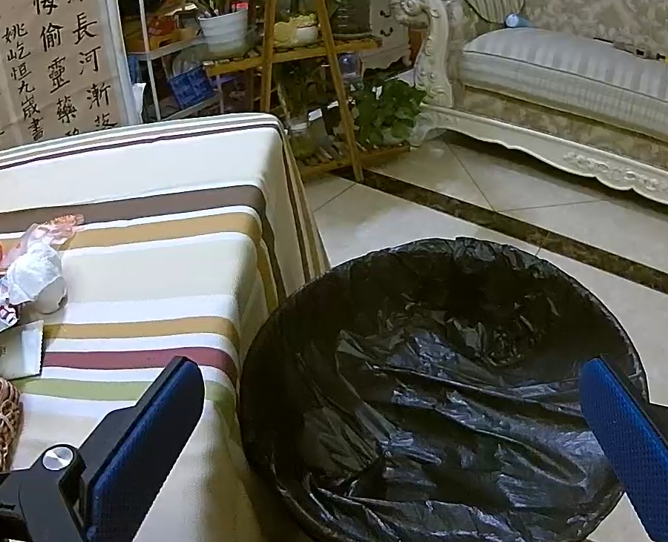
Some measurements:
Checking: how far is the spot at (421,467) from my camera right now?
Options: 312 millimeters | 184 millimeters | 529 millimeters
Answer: 312 millimeters
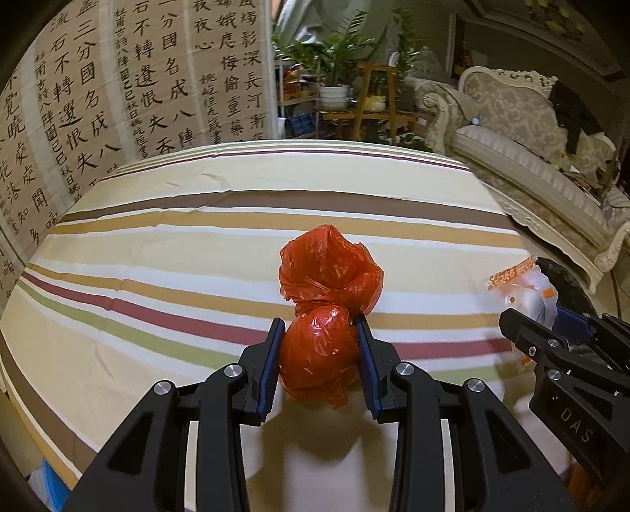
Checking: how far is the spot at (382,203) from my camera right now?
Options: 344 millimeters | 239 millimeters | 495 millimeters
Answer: 239 millimeters
